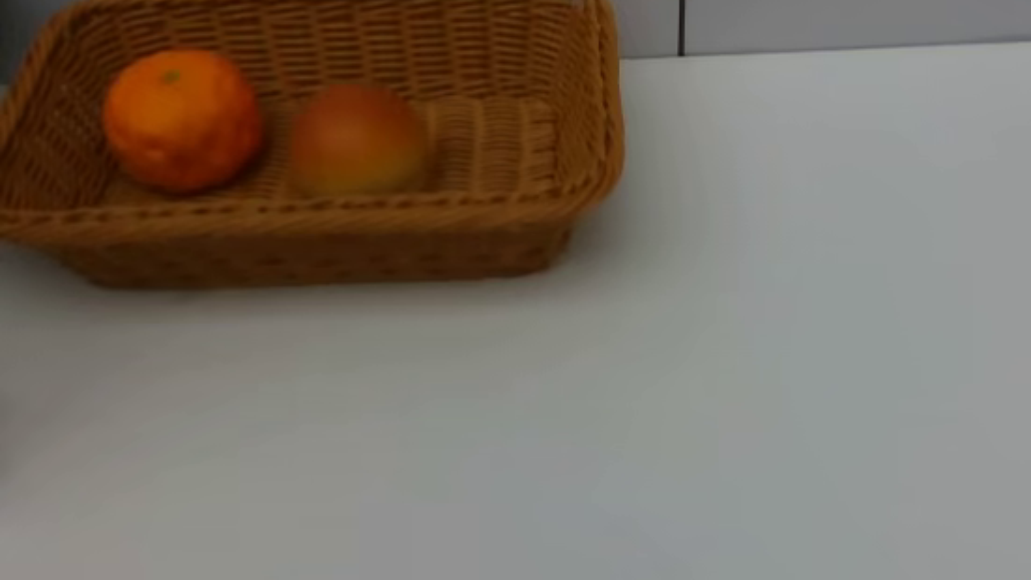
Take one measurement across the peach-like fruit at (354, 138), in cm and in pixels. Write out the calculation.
Real size: about 6.5 cm
Opposite edges: (286, 145), (428, 132)
Size in the image = sqrt((428 - 286)^2 + (145 - 132)^2) = 143 px
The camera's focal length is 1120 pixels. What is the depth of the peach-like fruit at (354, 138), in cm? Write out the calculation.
Depth = focal length * real size / size in the image = 1120 * 6.5 / 143 = 50.9 cm
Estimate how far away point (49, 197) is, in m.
0.518
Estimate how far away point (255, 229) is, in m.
0.460
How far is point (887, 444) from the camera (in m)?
0.451
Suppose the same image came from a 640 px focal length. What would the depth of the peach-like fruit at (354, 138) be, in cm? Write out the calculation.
Depth = focal length * real size / size in the image = 640 * 6.5 / 143 = 29.1 cm
